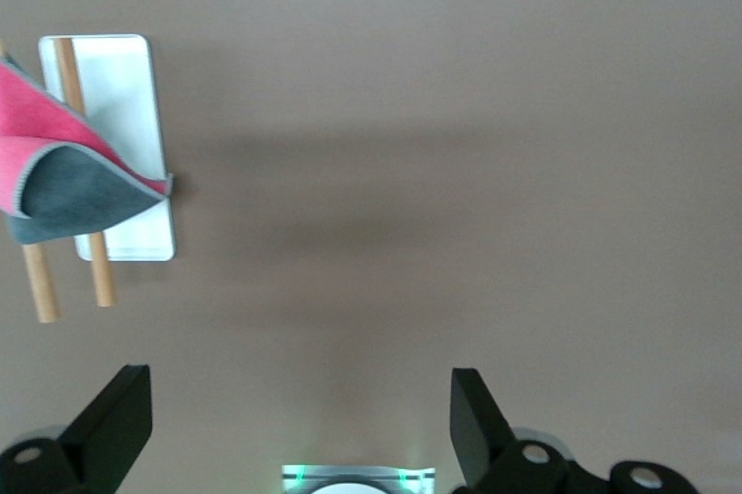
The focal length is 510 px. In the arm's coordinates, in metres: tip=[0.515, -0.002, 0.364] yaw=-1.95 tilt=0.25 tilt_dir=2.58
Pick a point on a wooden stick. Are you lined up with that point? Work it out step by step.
Wooden stick: at (64, 51)
Spot straight below the gripper: (341, 126)
Offset right in the image ~ -0.214 m
Offset up in the image ~ 0.086 m
Image right, in the arm's axes = (cos(yaw), sin(yaw)) = (cos(-1.95), sin(-1.95)) = (-0.370, -0.929)
Image up, in the arm's axes = (-sin(yaw), cos(yaw)) = (0.929, -0.370)
Move = offset right * image right + offset up * image up = -0.214 * (-0.370, -0.929) + 0.086 * (0.929, -0.370) = (0.159, 0.167) m
Goal = tip + move = (0.515, -0.002) + (0.159, 0.167) = (0.674, 0.165) m
Distance to move = sqrt(0.159**2 + 0.167**2) = 0.231 m
Lined up (within 0.02 m)? 0.231 >= 0.02, so no
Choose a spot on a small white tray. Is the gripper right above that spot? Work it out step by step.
Small white tray: at (114, 62)
Spot straight below the gripper: (341, 126)
Offset right in the image ~ -0.223 m
Offset up in the image ~ 0.067 m
Image right, in the arm's axes = (cos(yaw), sin(yaw)) = (cos(-1.95), sin(-1.95)) = (-0.370, -0.929)
Image up, in the arm's axes = (-sin(yaw), cos(yaw)) = (0.929, -0.370)
Move = offset right * image right + offset up * image up = -0.223 * (-0.370, -0.929) + 0.067 * (0.929, -0.370) = (0.145, 0.182) m
Goal = tip + move = (0.515, -0.002) + (0.145, 0.182) = (0.660, 0.180) m
Distance to move = sqrt(0.145**2 + 0.182**2) = 0.233 m
Lined up (within 0.02 m)? 0.233 >= 0.02, so no
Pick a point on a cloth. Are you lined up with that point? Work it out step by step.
Cloth: at (57, 178)
Spot straight below the gripper: (341, 126)
Offset right in the image ~ -0.225 m
Offset up in the image ~ -0.012 m
Image right, in the arm's axes = (cos(yaw), sin(yaw)) = (cos(-1.95), sin(-1.95)) = (-0.370, -0.929)
Image up, in the arm's axes = (-sin(yaw), cos(yaw)) = (0.929, -0.370)
Move = offset right * image right + offset up * image up = -0.225 * (-0.370, -0.929) + (-0.012) * (0.929, -0.370) = (0.072, 0.213) m
Goal = tip + move = (0.515, -0.002) + (0.072, 0.213) = (0.587, 0.211) m
Distance to move = sqrt(0.072**2 + 0.213**2) = 0.225 m
Lined up (within 0.02 m)? 0.225 >= 0.02, so no
